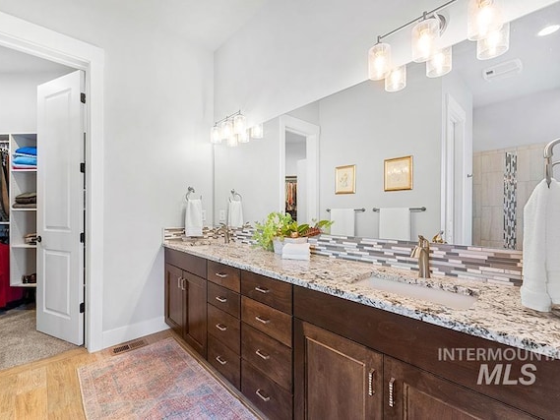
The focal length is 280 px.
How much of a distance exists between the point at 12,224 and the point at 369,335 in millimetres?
3838

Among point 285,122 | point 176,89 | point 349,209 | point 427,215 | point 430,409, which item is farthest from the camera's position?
point 176,89

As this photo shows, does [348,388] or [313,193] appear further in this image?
[313,193]

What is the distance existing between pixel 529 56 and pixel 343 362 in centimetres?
149

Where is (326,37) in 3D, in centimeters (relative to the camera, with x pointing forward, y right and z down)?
(200, 32, -120)

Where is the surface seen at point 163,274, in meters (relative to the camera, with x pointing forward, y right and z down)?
(2.73, -1.14, 0.63)

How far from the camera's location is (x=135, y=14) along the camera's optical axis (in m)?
2.47

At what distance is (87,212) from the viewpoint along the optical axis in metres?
2.31

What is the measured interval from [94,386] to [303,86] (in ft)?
8.47

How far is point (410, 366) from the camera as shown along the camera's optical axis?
97cm

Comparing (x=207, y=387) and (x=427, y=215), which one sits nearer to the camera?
(x=427, y=215)

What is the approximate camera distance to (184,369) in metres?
2.07

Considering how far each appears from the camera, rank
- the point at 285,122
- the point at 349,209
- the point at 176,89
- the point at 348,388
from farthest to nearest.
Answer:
the point at 176,89, the point at 285,122, the point at 349,209, the point at 348,388

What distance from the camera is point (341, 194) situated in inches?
75.4

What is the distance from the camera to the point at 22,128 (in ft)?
10.6

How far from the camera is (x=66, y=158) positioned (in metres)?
2.40

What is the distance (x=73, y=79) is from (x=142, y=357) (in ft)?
7.87

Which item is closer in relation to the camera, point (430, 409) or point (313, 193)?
point (430, 409)

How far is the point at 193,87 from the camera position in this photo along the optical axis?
297 cm

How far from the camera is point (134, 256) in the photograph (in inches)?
100

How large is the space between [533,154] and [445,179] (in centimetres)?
35

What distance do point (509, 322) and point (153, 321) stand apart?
8.90ft

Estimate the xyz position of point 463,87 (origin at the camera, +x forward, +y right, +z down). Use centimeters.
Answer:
(144, 90, -61)
